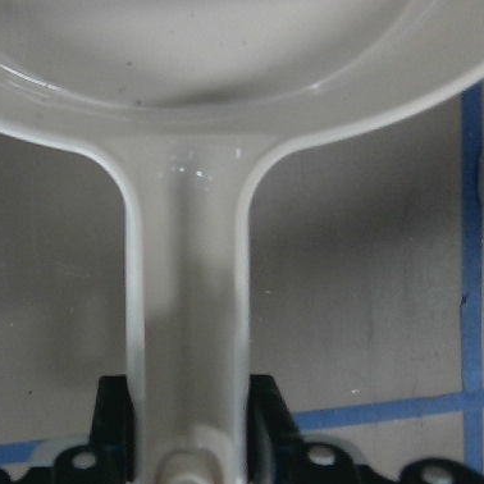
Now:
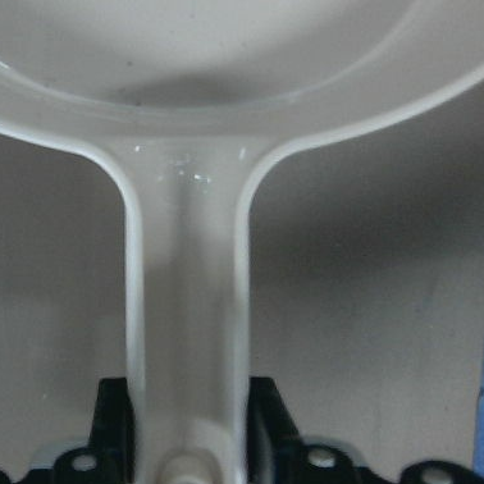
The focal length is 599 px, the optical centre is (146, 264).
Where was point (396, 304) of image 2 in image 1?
[377, 219]
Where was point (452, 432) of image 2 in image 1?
[440, 337]
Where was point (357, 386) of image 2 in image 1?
[349, 296]
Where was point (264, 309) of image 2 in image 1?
[260, 228]
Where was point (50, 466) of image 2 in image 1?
on the gripper
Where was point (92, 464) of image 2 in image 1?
on the gripper
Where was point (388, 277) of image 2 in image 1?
[367, 195]
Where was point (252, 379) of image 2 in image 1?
on the gripper
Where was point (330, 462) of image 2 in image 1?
on the gripper
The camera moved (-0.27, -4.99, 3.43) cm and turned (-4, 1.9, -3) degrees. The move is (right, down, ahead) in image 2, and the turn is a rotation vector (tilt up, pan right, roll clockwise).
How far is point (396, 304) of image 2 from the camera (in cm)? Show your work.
Match in image 1: (377, 219)
Lens distortion: small
With the camera's turn undone = (377, 219) rotated by (4, -1.9, 3) degrees = (359, 189)
Parallax in y = 189 − 304 = -115 px
Pixels from centre = 189 − 264 = -75 px
Depth = (focal length × move down − pixels from centre × move ahead) ÷ parallax = (599 × (-4.99) − (-75) × 3.43) ÷ (-115) = (-2989.01 − (-257.25)) ÷ (-115) = -2731.76 ÷ (-115) = 23.8 cm
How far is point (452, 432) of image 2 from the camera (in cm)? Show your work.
Match in image 1: (440, 337)
Lens distortion: small
With the camera's turn undone = (440, 337) rotated by (4, -1.9, 3) degrees = (411, 308)
Parallax in y = 308 − 432 = -124 px
Pixels from centre = 308 − 264 = 44 px
Depth = (focal length × move down − pixels from centre × move ahead) ÷ parallax = (599 × (-4.99) − 44 × 3.43) ÷ (-124) = (-2989.01 − 150.92) ÷ (-124) = -3139.93 ÷ (-124) = 25.3 cm
